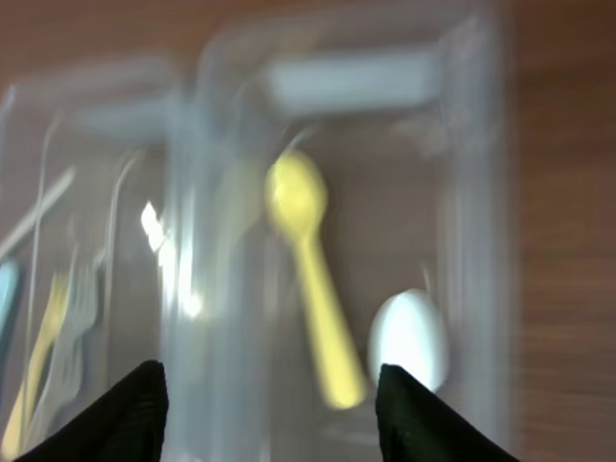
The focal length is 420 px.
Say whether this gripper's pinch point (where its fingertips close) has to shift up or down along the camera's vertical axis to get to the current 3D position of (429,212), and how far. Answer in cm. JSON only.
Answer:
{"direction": "up", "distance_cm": 4.6}

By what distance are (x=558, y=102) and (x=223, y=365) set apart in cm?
26.3

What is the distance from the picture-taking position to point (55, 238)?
333mm

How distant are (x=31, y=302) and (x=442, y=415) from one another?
368 mm

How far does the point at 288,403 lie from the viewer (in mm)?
268

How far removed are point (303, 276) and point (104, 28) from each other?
0.281 m

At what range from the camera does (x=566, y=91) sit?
25.0cm

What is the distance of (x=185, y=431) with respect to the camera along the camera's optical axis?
0.931 ft

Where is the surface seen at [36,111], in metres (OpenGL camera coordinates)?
(-0.248, 0.110, -0.357)

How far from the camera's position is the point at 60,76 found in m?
0.353

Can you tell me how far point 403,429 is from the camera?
0.257 feet

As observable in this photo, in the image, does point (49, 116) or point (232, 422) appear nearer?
point (232, 422)

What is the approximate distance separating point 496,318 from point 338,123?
15.3 cm

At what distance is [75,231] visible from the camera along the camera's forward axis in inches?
12.95

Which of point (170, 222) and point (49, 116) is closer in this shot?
point (170, 222)

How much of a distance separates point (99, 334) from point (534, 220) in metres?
0.310

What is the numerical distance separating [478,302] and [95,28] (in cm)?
37.3

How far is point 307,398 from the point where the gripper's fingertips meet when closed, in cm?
18.6

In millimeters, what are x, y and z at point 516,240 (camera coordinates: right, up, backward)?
(118, -6, -247)

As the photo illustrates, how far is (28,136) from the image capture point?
0.356 m

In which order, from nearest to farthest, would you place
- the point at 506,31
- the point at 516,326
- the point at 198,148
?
the point at 516,326 < the point at 506,31 < the point at 198,148

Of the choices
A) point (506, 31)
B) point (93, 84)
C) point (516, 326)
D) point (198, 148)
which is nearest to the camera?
point (516, 326)

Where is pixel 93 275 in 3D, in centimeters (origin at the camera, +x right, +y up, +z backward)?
(-17.2, -3.6, -31.9)

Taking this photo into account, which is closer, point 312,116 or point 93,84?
point 312,116

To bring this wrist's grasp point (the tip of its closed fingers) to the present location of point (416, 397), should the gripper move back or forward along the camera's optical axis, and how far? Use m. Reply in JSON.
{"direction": "back", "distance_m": 0.018}

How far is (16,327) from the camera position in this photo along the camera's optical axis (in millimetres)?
334

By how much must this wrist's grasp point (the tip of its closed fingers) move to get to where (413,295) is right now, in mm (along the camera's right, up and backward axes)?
(69, -3, -151)
